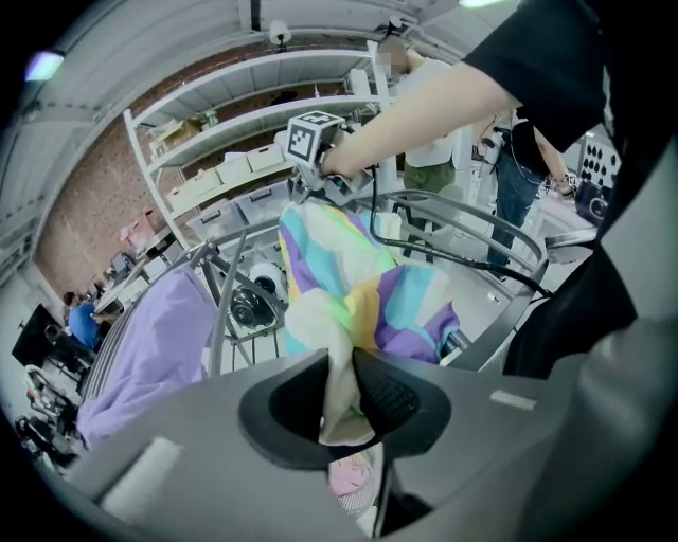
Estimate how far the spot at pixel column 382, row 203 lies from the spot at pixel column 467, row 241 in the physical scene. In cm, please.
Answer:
110.5 centimeters
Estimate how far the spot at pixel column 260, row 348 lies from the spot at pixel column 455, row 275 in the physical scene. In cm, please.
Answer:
170.4 centimeters
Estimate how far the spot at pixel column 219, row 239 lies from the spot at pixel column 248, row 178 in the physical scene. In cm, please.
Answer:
95.0 centimeters
